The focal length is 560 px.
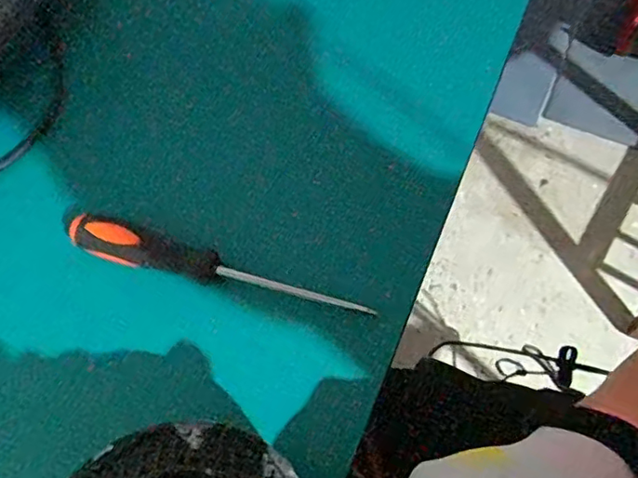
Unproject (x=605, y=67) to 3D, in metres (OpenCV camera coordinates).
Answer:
(0.729, -0.436, 1.418)

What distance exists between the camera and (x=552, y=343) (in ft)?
3.489

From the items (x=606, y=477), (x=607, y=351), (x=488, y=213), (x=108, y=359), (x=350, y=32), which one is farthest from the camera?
(x=488, y=213)

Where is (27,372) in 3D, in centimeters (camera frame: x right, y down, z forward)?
(-17.2, 7.9, 32.9)

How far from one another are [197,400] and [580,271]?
103.4 centimetres

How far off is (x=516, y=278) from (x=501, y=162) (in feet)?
0.932

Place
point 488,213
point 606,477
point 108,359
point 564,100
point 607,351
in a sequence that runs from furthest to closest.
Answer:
point 564,100
point 488,213
point 607,351
point 108,359
point 606,477

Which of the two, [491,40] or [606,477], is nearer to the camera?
[606,477]

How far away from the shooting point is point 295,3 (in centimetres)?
40.3

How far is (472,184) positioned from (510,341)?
33.7 centimetres

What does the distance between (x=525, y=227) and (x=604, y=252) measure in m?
0.178

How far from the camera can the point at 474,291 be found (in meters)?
1.120

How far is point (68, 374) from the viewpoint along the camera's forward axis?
12.95 inches

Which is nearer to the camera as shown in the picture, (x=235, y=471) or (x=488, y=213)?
(x=235, y=471)

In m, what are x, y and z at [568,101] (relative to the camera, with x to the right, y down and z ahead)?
(0.587, -0.322, 1.313)

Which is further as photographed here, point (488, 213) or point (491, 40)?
point (488, 213)

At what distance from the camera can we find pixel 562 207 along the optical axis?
4.023ft

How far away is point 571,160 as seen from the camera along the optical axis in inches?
50.34

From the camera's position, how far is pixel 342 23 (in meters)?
0.393

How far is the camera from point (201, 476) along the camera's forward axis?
0.858 ft

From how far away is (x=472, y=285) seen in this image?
1.126m

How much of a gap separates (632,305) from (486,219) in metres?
0.334

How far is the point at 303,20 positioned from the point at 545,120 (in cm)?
106.2
